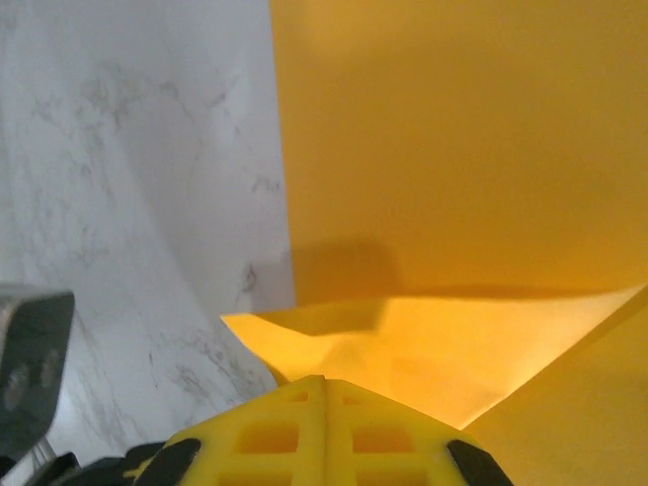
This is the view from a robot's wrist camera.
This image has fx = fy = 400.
**Please tell me the depth of point (151, 144) as seen from the camera.**
Approximately 19.8 centimeters

**depth from camera for point (412, 106)**
Approximately 9.7 centimeters

**How long would a straight line from point (392, 289) to point (316, 85) be?**
Approximately 6.4 centimeters

**Estimate the real-world distance between point (483, 165) and point (412, 106).**
Approximately 2.3 centimeters

**Please tell me whether point (483, 165) or point (316, 85) is farther from the camera.**
Point (316, 85)

**Point (357, 46) vs point (134, 105), which is nearer the lens?**
Point (357, 46)

